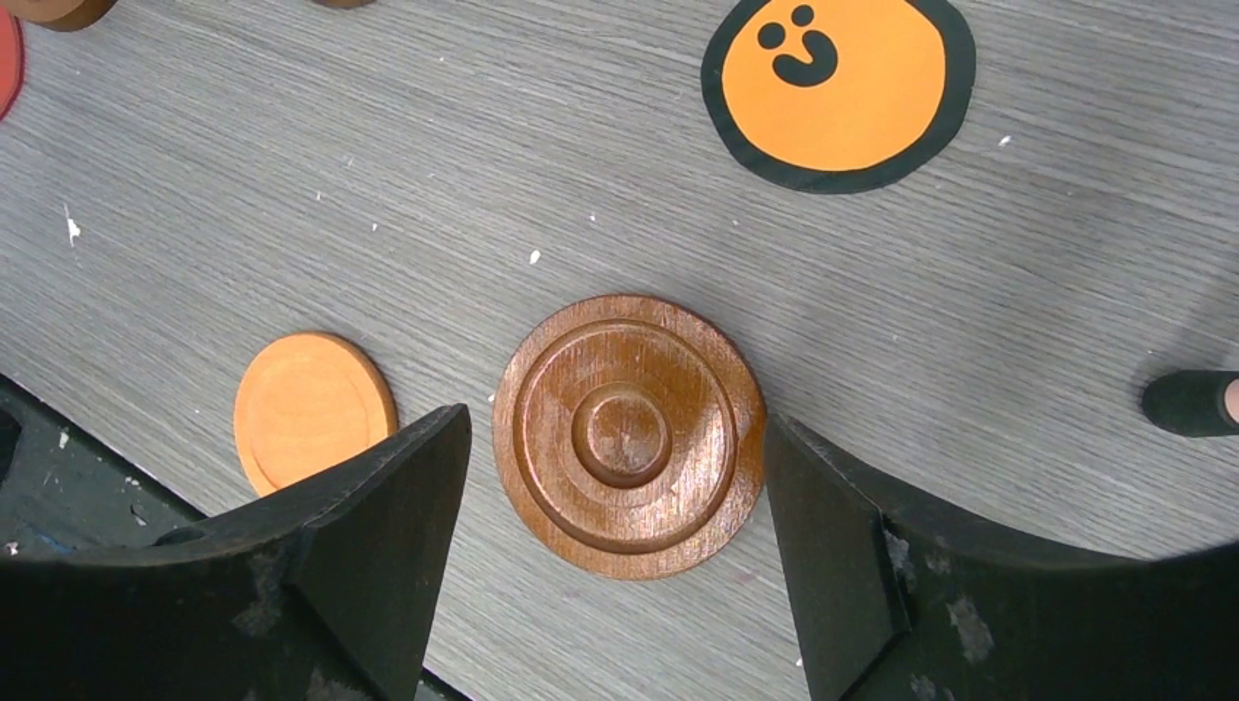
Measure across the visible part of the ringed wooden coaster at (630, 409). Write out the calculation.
True span ≈ 10.7 cm
Opposite edges: (621, 577), (634, 297)
Apparent span = √((634 − 621)² + (577 − 297)²) = 280 px
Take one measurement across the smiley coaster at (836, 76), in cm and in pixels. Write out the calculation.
True span ≈ 8.9 cm
Opposite edges: (704, 96), (969, 96)
Apparent span = 969 − 704 = 265 px
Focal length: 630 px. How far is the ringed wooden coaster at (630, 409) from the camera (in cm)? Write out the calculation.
Distance from the camera = focal length × true span / apparent span = 630 × 10.7 / 280 = 24.1 cm
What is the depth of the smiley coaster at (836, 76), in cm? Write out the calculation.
Distance from the camera = focal length × true span / apparent span = 630 × 8.9 / 265 = 21.2 cm
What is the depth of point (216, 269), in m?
0.311
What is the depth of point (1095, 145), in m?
0.199
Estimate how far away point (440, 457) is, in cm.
12.9
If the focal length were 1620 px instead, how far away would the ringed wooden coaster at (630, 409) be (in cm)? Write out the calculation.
Distance from the camera = focal length × true span / apparent span = 1620 × 10.7 / 280 = 61.9 cm
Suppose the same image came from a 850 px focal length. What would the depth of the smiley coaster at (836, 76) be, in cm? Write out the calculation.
Distance from the camera = focal length × true span / apparent span = 850 × 8.9 / 265 = 28.5 cm
